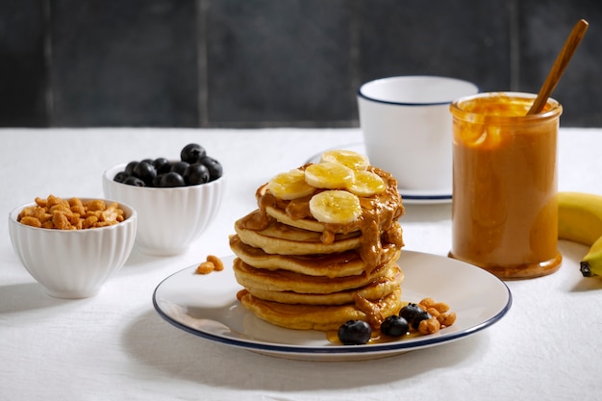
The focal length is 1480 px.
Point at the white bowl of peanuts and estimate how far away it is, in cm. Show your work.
Position in the image: (72, 242)
Endpoints: (12, 243), (134, 240)
Span in the image = √((134 - 12)² + (243 - 240)²) = 122 px
True span ≈ 7.2 cm
Depth = focal length × true span / span in the image = 1480 × 7.2 / 122 = 87.3 cm
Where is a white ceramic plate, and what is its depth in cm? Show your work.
Position in the image: (265, 338)
Endpoints: (162, 314), (511, 303)
Span in the image = √((511 - 162)² + (314 - 303)²) = 349 px
True span ≈ 19.9 cm
Depth = focal length × true span / span in the image = 1480 × 19.9 / 349 = 84.4 cm
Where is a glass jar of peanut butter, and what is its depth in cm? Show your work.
Position in the image: (506, 185)
Endpoints: (500, 92), (510, 277)
Span in the image = √((510 - 500)² + (277 - 92)²) = 185 px
True span ≈ 11.5 cm
Depth = focal length × true span / span in the image = 1480 × 11.5 / 185 = 92.0 cm
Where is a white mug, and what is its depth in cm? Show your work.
Position in the image: (412, 129)
Endpoints: (402, 76), (423, 192)
Span in the image = √((423 - 402)² + (192 - 76)²) = 118 px
True span ≈ 8.6 cm
Depth = focal length × true span / span in the image = 1480 × 8.6 / 118 = 107.9 cm
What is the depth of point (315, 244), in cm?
81.8
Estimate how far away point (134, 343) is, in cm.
82.5
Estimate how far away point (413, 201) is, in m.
1.038
